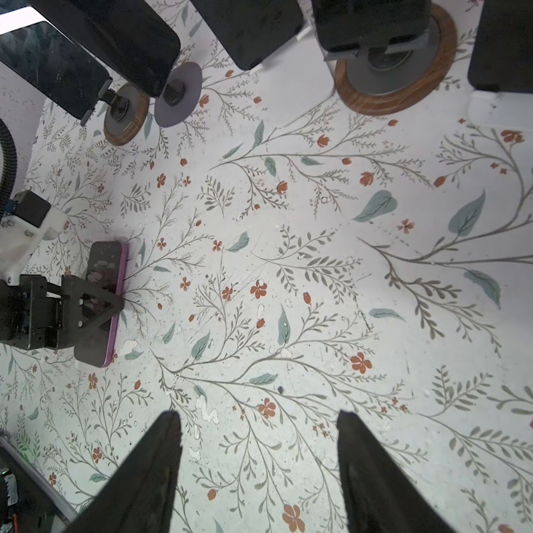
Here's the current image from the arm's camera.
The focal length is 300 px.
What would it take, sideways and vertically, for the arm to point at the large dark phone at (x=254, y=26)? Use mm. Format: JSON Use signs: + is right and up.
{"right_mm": 0, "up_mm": 141}

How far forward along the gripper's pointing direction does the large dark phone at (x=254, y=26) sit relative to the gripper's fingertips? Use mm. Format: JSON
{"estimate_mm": 259}

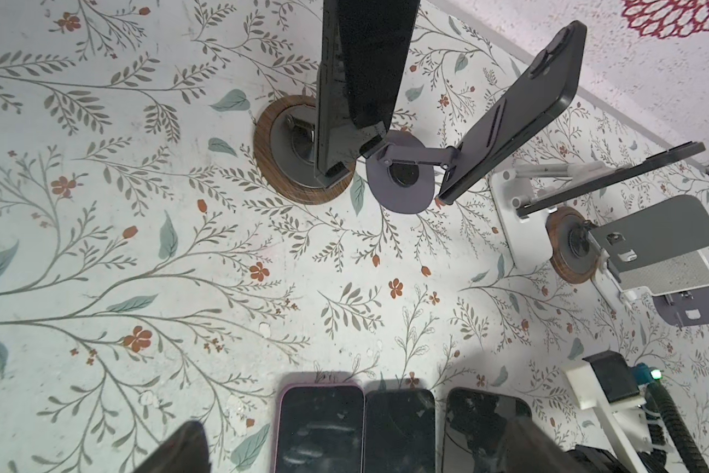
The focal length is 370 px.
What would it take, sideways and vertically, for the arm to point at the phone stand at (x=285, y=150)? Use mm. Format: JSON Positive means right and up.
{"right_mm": -61, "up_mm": 6}

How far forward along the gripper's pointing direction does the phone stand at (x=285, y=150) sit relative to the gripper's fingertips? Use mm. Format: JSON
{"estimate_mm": 245}

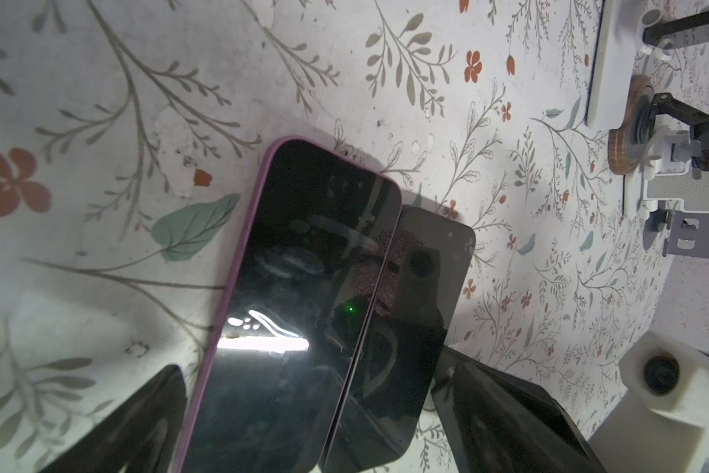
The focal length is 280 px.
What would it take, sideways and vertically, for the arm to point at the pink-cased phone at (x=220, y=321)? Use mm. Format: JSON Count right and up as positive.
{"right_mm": -37, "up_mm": 7}

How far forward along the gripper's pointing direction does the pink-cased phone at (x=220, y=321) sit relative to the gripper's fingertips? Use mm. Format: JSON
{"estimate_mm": 18}

